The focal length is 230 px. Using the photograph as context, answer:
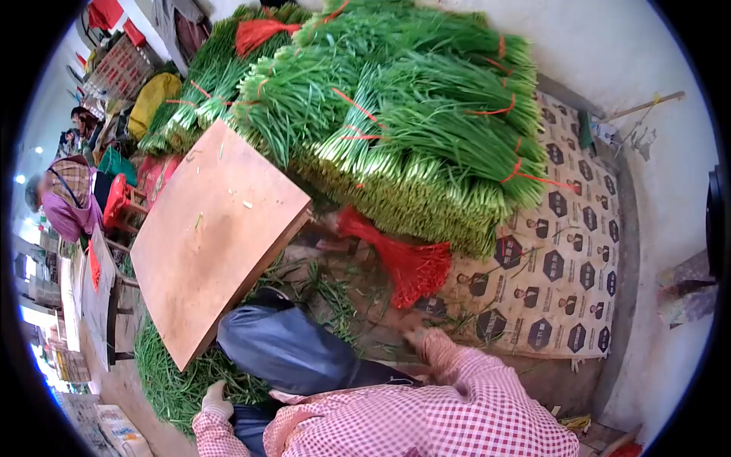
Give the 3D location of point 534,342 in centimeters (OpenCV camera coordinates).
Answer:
(63.7, 45.8, 63.7)

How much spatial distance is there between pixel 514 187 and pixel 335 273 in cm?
63.4

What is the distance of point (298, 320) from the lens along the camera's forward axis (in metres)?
0.431

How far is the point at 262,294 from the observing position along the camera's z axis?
0.968 metres

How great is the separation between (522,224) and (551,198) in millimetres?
226

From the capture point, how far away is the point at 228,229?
1.520 ft

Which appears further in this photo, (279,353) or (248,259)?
(248,259)

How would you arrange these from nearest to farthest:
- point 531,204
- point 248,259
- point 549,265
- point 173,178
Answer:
point 248,259, point 531,204, point 173,178, point 549,265

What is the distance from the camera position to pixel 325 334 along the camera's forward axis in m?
0.424

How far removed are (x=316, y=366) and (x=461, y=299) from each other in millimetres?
571

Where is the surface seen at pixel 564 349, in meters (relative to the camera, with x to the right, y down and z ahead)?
(0.812, 0.521, 0.593)

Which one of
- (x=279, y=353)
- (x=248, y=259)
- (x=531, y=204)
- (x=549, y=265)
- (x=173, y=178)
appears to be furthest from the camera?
(x=549, y=265)

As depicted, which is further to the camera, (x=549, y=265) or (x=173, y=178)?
(x=549, y=265)

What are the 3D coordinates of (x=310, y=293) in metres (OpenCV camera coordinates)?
(-0.208, 0.255, 0.806)

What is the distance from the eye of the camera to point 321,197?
0.859 metres

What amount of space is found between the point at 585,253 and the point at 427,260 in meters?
0.807

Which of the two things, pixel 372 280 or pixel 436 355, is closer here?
pixel 436 355

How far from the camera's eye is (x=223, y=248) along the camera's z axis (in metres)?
0.453

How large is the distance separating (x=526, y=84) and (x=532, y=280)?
71.9 cm

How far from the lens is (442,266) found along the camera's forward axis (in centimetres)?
70.0

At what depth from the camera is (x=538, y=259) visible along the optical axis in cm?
73.3

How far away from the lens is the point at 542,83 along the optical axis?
0.895 metres

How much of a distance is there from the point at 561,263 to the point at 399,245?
2.309 ft
